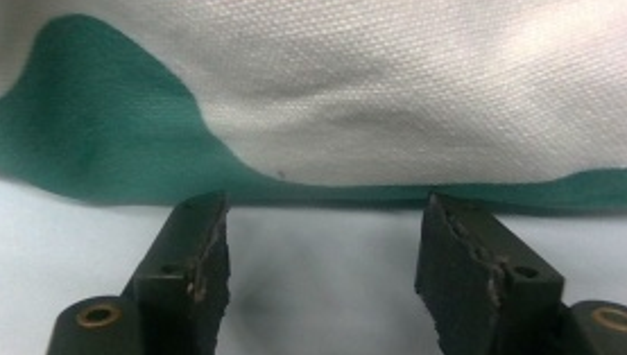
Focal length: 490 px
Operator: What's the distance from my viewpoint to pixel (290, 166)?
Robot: 0.111 meters
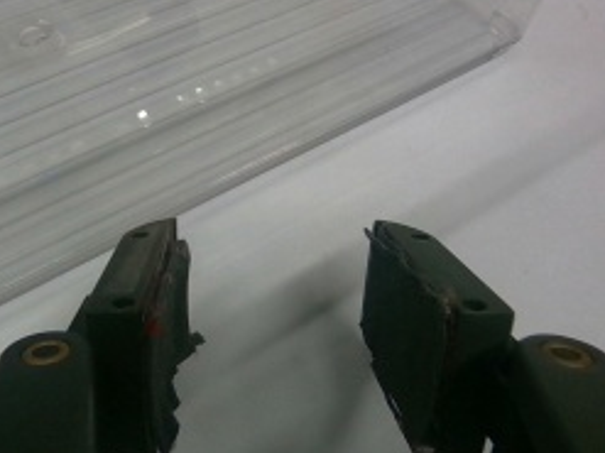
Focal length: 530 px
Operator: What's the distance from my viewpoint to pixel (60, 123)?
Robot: 0.137 meters
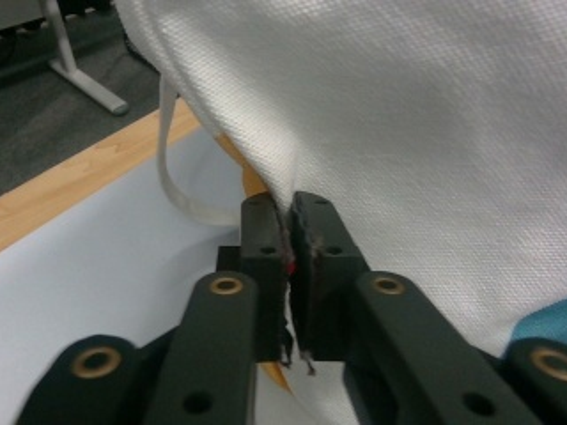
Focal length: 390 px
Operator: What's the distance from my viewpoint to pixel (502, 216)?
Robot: 0.116 meters
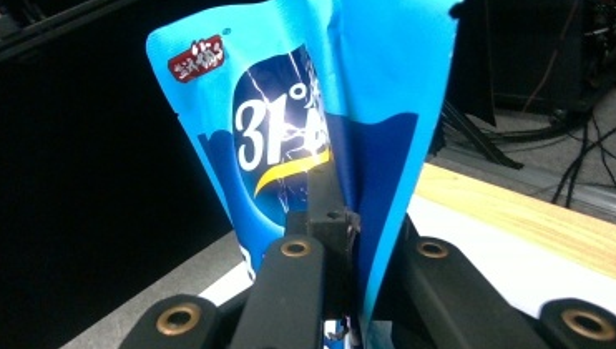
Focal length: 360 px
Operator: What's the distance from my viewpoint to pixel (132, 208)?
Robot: 1.086 meters
